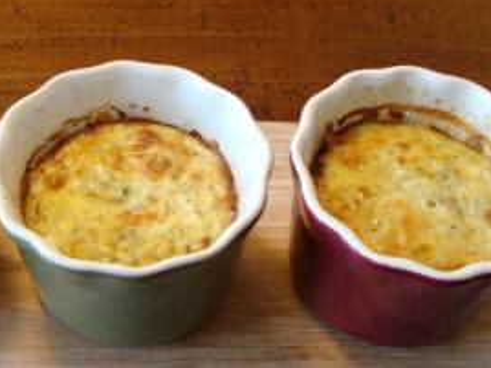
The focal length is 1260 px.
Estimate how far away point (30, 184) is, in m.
0.46
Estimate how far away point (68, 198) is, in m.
0.45
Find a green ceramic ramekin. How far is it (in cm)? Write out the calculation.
Position in the image: (114, 284)
Opposite edges: (125, 61), (136, 343)
Size in the image = sqrt((136 - 125)^2 + (343 - 61)^2) = 282 px
Real size: about 9.8 cm
Distance = focal length * real size / size in the image = 1260 * 9.8 / 282 = 43.8 cm
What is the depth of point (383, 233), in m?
0.43
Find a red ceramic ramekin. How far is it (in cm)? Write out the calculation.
Position in the image: (391, 279)
Opposite edges: (347, 330), (482, 88)
Size in the image = sqrt((482 - 347)^2 + (330 - 88)^2) = 277 px
Real size: about 9.5 cm
Distance = focal length * real size / size in the image = 1260 * 9.5 / 277 = 43.2 cm
